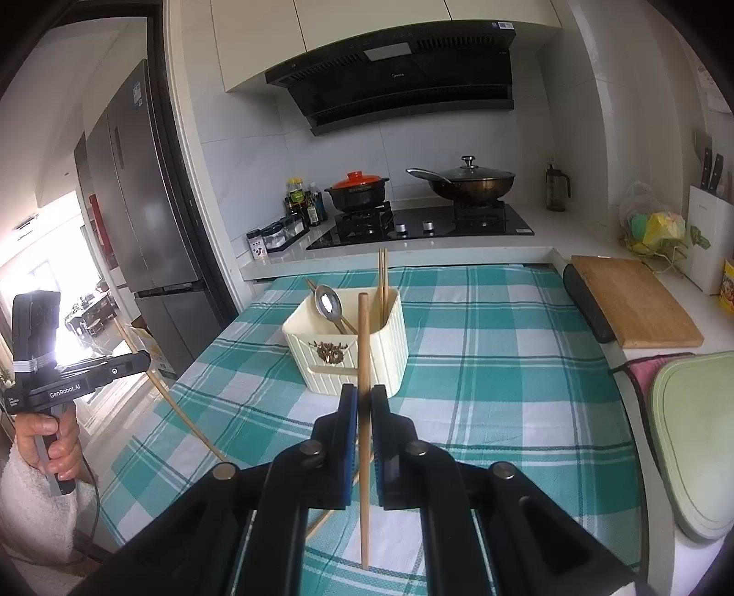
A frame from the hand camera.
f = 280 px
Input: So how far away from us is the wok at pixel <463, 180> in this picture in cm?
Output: approximately 75.3 cm
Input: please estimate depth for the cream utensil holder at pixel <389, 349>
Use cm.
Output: approximately 37.9 cm
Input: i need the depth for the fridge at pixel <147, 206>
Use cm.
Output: approximately 87.8 cm
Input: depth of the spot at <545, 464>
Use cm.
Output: approximately 25.6 cm
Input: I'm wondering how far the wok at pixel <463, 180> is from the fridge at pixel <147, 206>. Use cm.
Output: approximately 123.7 cm
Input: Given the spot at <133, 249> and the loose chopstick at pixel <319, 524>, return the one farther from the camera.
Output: the spot at <133, 249>
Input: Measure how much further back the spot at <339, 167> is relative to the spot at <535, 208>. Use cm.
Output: approximately 26.6 cm
